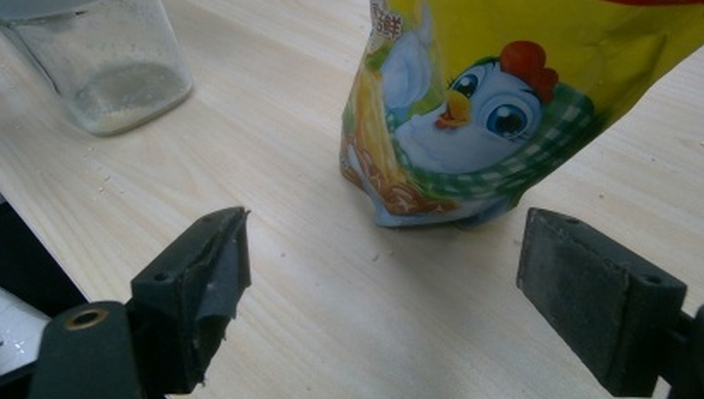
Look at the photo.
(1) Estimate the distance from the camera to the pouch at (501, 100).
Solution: approx. 9.8 cm
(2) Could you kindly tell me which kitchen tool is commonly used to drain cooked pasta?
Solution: A colander
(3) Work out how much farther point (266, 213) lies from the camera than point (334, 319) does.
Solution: approx. 3.2 cm
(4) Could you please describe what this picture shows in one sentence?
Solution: Two dark gripper jaws reach over a light wood-grain table holding a yellow bag with a cartoon chicken on it and a clear container with a little pale material inside.
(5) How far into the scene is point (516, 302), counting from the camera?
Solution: approx. 14.5 cm
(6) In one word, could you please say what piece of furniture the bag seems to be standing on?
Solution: Table
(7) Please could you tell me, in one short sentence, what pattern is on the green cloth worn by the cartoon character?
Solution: It has a green and white checked pattern.
